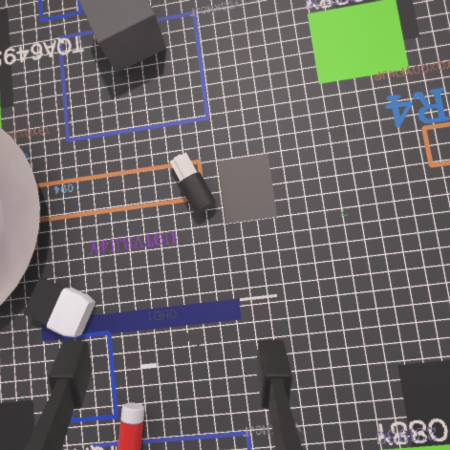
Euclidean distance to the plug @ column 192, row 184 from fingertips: 5.5 inches
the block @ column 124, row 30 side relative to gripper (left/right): Left
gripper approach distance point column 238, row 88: 7.3 inches
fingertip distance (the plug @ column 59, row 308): 5.6 inches
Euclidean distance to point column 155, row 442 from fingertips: 5.9 inches
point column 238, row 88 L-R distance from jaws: 1.3 inches right
